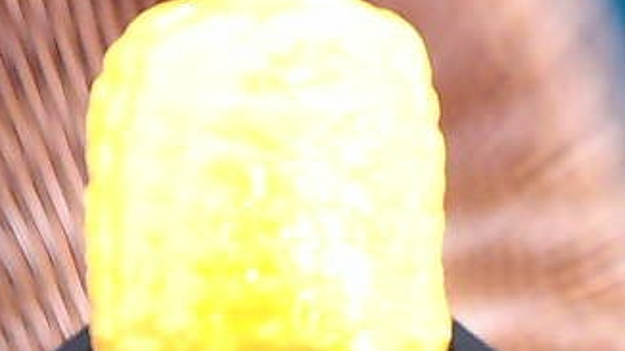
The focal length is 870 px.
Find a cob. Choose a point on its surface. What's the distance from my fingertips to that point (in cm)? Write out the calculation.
Where the fingertips would meet: pixel (280, 340), depth ≈ 12.3 cm
Cob: pixel (269, 305), depth ≈ 8.6 cm
Forward = object depth - fingertip depth = 8.6 - 12.3 = -3.7 cm
Right of the fingertips ≈ -0.1 cm
Down from the fingertips ≈ -1.2 cm
Total distance = √(forward² + right² + down²) = √((-3.7)² + (-0.1)² + (-1.2)²) = 3.9 cm
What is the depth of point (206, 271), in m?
0.088
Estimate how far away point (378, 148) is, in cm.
9.2
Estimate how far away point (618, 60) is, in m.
0.217
